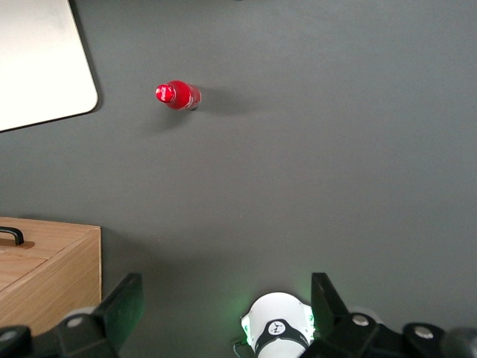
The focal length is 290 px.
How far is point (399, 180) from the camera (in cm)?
66.8
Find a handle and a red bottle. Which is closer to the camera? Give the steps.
Handle: at (19, 236), depth: about 58.3 cm
Red bottle: at (177, 96), depth: about 50.2 cm
Compare the depths: 50.2 < 58.3
Answer: red bottle
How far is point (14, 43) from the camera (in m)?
0.606
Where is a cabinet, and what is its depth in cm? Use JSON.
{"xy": [45, 269], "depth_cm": 52.3}
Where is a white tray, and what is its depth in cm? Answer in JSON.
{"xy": [37, 60], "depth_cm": 61.3}
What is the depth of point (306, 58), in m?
0.611
